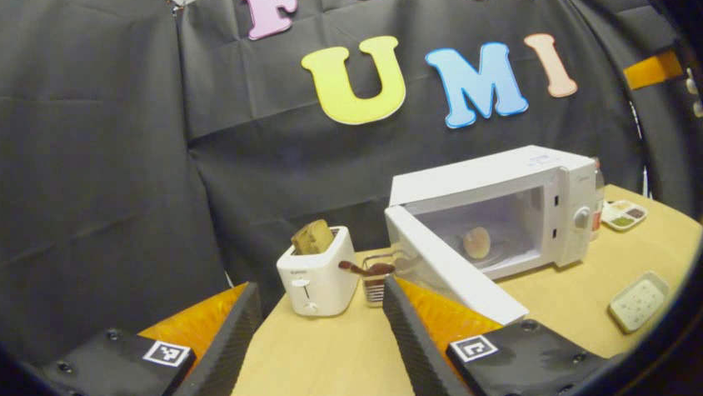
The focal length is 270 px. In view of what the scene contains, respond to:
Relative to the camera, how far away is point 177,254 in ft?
2.376

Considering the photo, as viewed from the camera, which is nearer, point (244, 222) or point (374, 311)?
point (374, 311)

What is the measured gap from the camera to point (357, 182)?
0.911 m

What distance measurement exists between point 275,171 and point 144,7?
105.4 cm

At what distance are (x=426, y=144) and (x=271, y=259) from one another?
2.439 ft

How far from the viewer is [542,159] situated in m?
0.508

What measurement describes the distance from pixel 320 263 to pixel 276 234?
1.473 feet

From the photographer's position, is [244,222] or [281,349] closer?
[281,349]

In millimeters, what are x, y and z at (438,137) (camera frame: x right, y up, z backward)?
(315, 235, -892)

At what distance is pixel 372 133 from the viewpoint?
894 millimetres

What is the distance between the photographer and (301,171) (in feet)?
2.958

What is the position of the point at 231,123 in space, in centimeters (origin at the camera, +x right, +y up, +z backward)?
(-43.8, 30.2, -86.5)

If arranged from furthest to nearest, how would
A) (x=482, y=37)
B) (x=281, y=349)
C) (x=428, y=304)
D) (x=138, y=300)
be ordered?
1. (x=482, y=37)
2. (x=138, y=300)
3. (x=281, y=349)
4. (x=428, y=304)

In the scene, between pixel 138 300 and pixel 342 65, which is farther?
pixel 342 65

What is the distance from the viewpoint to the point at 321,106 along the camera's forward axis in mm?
869

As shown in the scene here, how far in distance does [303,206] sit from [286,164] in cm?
17.7

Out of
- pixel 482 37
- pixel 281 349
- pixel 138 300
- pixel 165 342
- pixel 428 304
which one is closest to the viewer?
pixel 165 342

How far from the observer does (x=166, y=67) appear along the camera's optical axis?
72.0cm

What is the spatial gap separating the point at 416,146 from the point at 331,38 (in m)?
0.565

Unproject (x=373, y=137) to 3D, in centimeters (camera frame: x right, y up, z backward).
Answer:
(7.9, 23.5, -89.6)

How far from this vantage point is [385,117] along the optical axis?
881 mm

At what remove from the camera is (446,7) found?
30.95 inches

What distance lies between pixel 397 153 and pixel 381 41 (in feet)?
1.601
